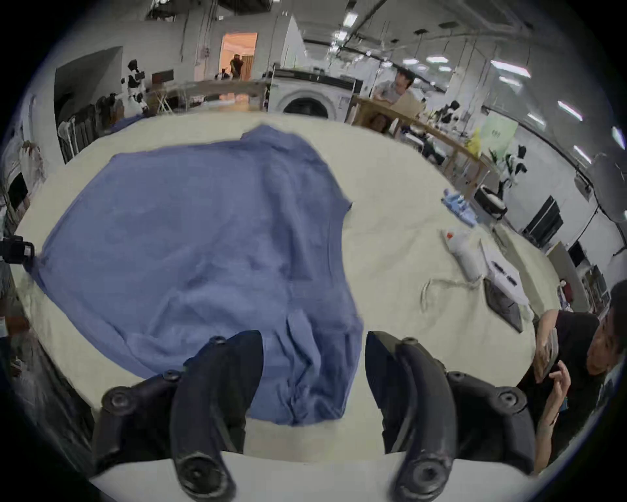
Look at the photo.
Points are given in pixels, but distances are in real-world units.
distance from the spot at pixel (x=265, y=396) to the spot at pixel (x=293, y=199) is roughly twenty-five centimetres
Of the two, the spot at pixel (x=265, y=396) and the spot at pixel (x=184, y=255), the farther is the spot at pixel (x=184, y=255).
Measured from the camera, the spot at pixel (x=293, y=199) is twenty-seven centimetres away.
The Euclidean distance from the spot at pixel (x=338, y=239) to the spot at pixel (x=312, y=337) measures fourteen centimetres.
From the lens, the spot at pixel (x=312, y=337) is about seventeen centimetres away.
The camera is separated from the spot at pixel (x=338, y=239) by twenty-five centimetres.
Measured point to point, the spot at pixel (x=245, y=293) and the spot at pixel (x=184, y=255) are nine centimetres apart.
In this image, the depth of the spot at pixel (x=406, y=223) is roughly thirty-two centimetres.
